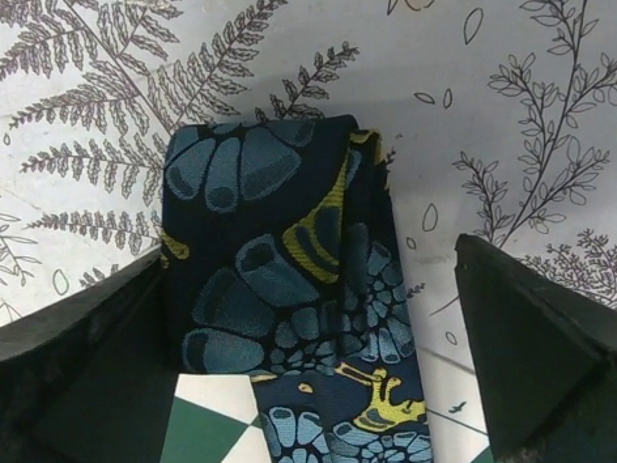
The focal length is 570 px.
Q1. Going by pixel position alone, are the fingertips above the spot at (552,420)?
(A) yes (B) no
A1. A

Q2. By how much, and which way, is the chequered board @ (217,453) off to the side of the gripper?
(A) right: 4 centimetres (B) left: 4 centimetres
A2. B

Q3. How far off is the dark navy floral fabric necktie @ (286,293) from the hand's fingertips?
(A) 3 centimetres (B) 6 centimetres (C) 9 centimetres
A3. A

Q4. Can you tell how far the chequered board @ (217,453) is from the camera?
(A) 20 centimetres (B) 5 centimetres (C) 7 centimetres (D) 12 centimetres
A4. A

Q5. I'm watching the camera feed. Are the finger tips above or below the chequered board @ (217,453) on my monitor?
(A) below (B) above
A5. B

